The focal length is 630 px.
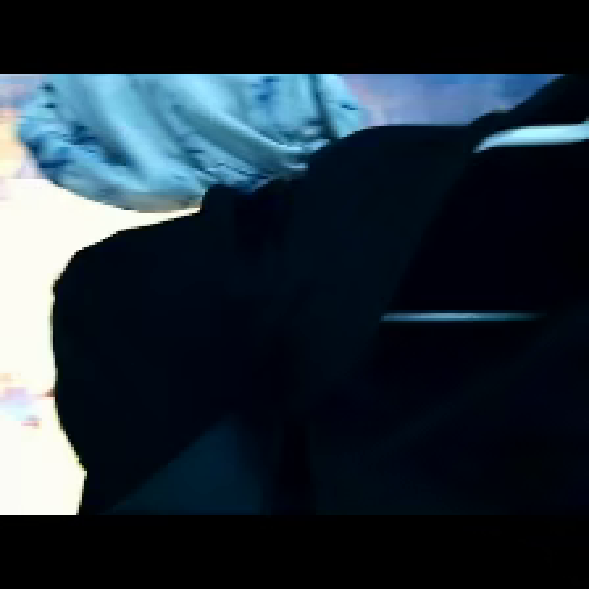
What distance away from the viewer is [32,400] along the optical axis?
0.506 metres

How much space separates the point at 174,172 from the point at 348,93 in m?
0.183

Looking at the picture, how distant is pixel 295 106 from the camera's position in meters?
0.584

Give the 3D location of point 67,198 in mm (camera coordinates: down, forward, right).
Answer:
(-95, 566, -186)

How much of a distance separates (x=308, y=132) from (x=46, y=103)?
24.6 centimetres

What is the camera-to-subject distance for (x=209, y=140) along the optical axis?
578mm

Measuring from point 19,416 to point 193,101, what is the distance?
305 millimetres

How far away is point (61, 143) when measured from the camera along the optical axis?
1.870 ft

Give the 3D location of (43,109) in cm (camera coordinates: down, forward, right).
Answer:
(-18.0, 58.0, -21.3)

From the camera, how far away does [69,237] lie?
0.555 metres

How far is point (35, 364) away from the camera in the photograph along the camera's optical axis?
51.5 centimetres

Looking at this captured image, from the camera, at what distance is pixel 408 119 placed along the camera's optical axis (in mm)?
673

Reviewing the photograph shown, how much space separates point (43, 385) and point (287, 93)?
33.3 centimetres

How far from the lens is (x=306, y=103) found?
59.0 cm

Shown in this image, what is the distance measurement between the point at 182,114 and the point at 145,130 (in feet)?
0.121

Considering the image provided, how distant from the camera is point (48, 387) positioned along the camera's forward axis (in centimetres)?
51.1

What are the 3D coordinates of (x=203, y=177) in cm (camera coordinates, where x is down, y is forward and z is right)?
(-11.6, 57.9, -6.5)

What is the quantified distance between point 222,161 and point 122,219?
0.106 m
